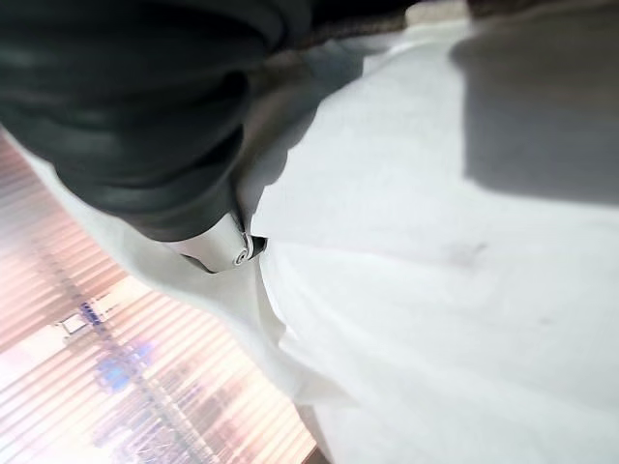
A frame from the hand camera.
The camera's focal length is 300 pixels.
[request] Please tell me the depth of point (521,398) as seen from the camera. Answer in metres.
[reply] 0.086 metres
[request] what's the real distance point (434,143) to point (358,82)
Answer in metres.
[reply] 0.023 metres
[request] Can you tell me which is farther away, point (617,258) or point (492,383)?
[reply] point (492,383)
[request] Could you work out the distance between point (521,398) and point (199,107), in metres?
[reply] 0.112 metres
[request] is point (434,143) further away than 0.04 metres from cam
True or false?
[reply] true
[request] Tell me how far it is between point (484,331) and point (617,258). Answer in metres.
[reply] 0.032 metres
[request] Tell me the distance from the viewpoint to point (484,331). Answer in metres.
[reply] 0.081 metres
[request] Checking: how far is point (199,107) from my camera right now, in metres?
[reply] 0.064 metres
